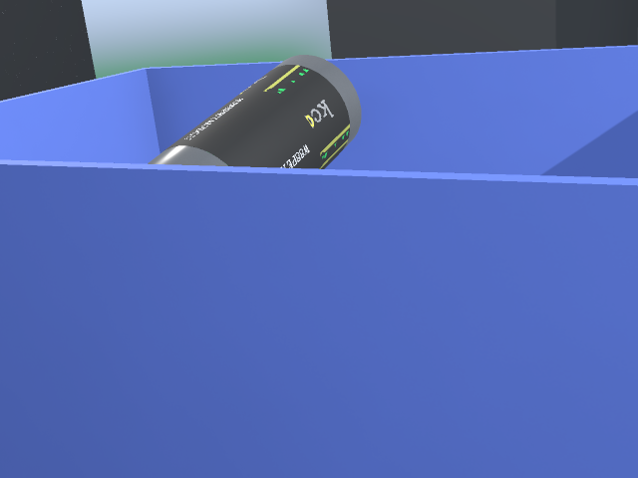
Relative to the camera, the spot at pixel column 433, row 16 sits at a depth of 0.645 m.
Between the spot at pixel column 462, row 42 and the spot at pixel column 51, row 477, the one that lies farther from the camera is the spot at pixel column 462, row 42.
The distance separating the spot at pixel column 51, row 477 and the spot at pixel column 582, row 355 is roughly 0.227 m.
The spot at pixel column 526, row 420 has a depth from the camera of 0.208 m.
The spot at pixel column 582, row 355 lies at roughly 0.195 m from the camera.
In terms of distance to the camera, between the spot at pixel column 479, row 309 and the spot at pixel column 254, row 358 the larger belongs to the spot at pixel column 254, row 358.
